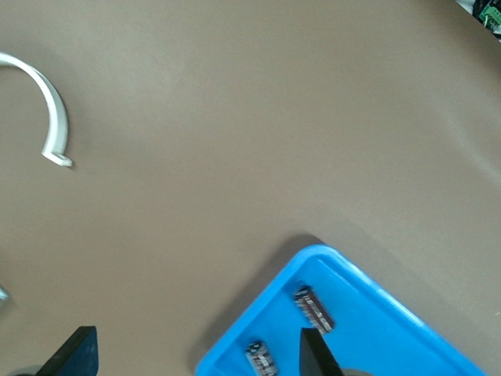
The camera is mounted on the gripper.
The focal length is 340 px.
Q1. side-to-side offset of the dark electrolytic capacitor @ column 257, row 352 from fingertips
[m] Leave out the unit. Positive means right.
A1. 0.059

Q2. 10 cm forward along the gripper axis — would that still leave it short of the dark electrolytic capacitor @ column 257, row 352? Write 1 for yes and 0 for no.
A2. 1

